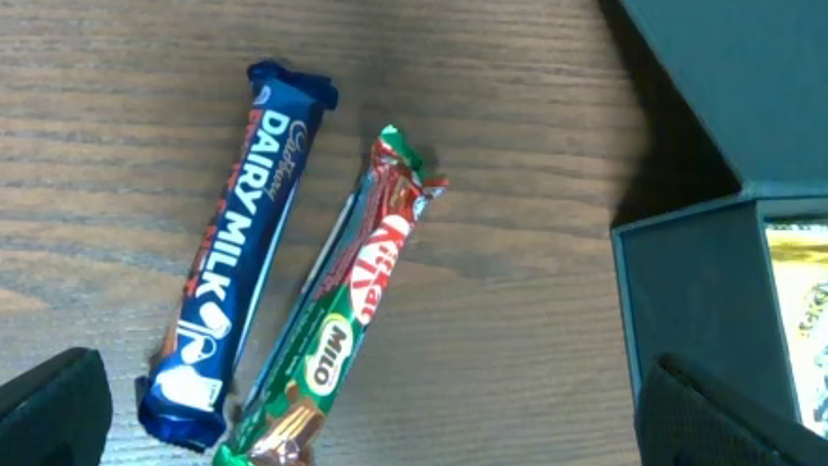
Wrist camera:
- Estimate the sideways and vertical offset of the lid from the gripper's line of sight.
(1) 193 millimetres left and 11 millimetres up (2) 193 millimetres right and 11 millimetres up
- (2)
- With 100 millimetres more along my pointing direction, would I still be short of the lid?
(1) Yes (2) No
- (1)
